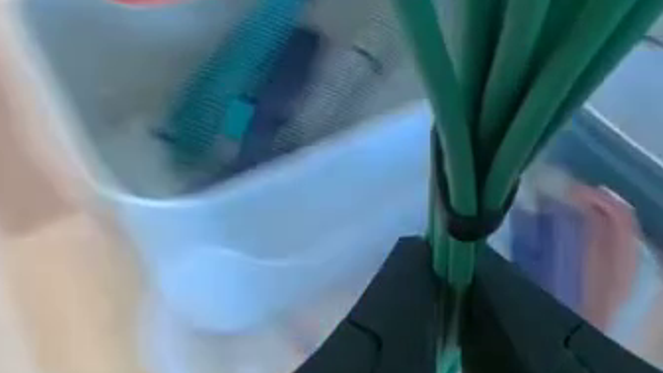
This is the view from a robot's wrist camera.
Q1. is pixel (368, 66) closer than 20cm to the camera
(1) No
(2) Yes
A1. 1

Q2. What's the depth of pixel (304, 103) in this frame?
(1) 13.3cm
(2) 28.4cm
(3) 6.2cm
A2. 2

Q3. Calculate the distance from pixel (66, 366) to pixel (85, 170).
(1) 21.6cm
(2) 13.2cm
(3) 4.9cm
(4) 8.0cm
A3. 4

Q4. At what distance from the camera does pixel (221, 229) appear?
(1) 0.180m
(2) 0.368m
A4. 1

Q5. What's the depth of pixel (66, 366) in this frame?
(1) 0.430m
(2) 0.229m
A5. 2

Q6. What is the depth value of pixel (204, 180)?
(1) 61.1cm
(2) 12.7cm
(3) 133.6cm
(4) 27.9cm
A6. 4

